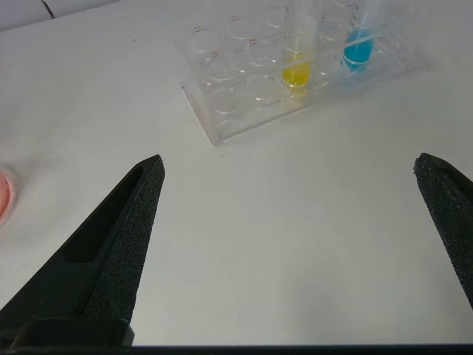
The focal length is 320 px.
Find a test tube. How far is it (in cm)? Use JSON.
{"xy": [300, 21], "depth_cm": 26.9}
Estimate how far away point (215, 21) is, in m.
0.401
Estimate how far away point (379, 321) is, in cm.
24.8
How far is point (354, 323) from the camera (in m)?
0.246
